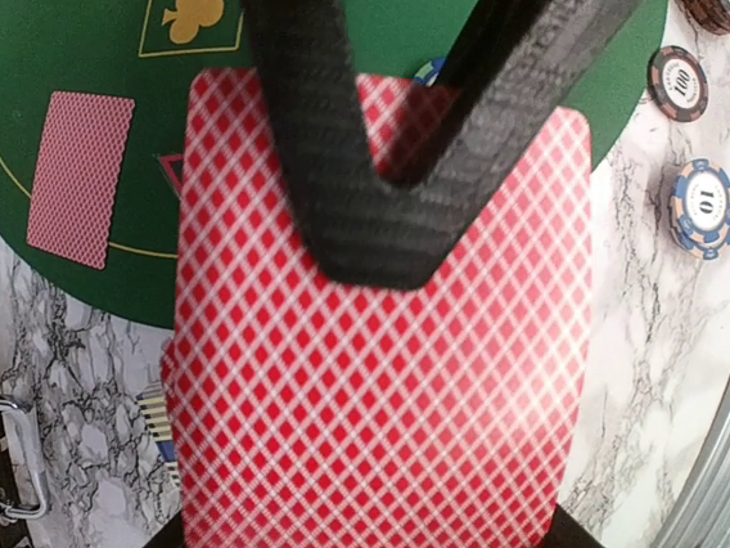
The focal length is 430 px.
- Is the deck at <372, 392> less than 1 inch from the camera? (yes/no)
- No.
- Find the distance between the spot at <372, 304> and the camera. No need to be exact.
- 2 inches.
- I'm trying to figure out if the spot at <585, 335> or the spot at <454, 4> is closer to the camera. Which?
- The spot at <585, 335>.
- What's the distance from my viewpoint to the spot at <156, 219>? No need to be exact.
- 8 inches.
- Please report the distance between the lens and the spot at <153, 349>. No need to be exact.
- 8 inches.
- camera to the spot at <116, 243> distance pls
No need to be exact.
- 8 inches.
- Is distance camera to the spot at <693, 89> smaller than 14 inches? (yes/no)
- Yes.
